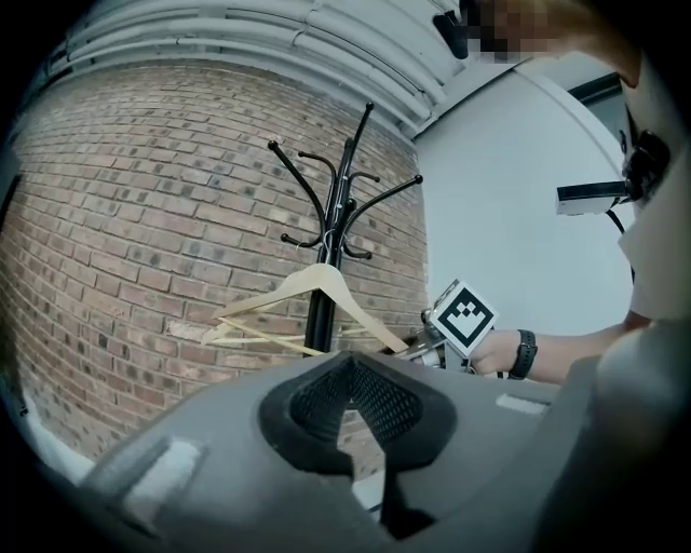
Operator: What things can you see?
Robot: I can see a black coat stand, wooden hangers, a brick wall, white ceiling pipes, a black and white marker and a person's arm with a dark wristband.
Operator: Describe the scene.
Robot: A fisheye view shows a black coat stand with curved arms in front of a brick wall, with light wooden hangers on it. A person on the right reaches in, wearing a dark wristband and holding a device with a black and white square marker. White pipes run along the ceiling, and part of the gripper fills the bottom of the view.
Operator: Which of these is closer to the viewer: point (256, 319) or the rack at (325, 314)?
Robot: the rack at (325, 314)
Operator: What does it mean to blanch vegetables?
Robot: Boil them briefly, then cool them in ice water.
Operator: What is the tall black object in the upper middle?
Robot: It is a coat stand with curved arms.
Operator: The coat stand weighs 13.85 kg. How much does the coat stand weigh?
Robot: 13.85 kg
